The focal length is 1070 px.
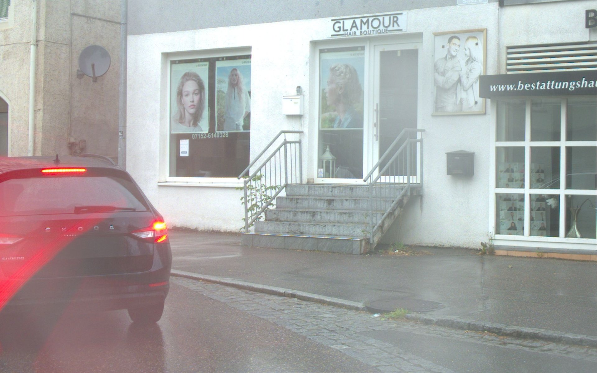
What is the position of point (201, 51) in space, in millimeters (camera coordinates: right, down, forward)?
(-1696, -2346, 19115)

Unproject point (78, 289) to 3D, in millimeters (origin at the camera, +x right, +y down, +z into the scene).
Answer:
(-1659, 806, 8124)

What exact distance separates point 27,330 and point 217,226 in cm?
1064

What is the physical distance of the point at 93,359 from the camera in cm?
812

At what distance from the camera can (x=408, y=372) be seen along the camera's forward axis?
302 inches

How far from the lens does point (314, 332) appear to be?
30.0 feet

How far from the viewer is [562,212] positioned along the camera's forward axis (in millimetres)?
16854

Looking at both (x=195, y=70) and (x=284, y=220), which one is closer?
(x=284, y=220)

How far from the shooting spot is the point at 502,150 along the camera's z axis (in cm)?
1528

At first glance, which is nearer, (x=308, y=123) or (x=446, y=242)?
(x=446, y=242)

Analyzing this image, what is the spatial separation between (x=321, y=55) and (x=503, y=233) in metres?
4.49

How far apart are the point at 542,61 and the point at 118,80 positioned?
1104 centimetres

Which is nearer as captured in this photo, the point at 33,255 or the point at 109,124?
the point at 33,255

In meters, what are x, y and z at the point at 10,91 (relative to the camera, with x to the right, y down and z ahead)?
(-6.07, -1.93, 22.63)

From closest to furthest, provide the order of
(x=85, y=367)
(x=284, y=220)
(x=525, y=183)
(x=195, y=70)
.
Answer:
1. (x=85, y=367)
2. (x=525, y=183)
3. (x=284, y=220)
4. (x=195, y=70)

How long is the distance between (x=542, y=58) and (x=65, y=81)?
10464 millimetres

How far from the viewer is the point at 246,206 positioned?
1849 centimetres

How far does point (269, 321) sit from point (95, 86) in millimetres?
14157

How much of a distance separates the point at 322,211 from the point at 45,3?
871 cm

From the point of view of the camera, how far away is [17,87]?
22.4 m

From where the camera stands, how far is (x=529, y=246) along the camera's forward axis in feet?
49.5

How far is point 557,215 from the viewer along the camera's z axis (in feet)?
51.2

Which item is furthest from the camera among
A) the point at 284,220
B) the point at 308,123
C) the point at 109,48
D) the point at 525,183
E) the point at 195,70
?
the point at 109,48
